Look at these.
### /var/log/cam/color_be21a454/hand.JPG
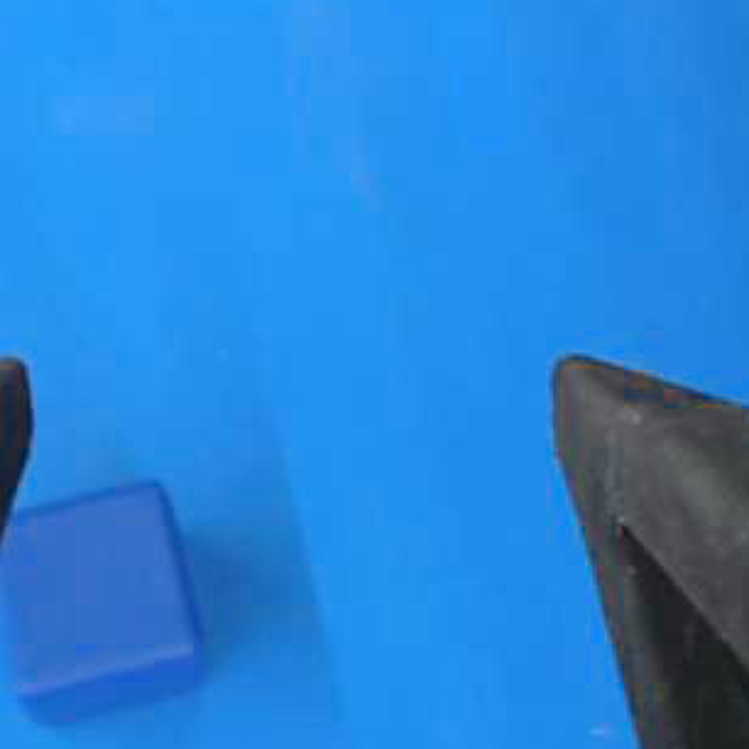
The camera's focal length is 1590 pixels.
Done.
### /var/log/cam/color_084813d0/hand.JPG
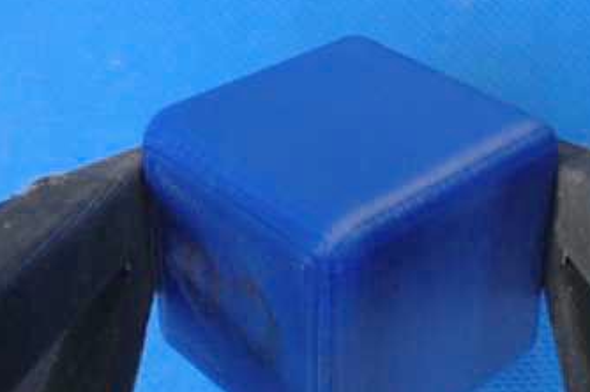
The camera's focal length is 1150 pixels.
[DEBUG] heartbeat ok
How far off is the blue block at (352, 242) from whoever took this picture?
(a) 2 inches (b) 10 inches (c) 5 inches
(c)
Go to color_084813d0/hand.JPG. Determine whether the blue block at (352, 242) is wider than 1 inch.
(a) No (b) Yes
(b)
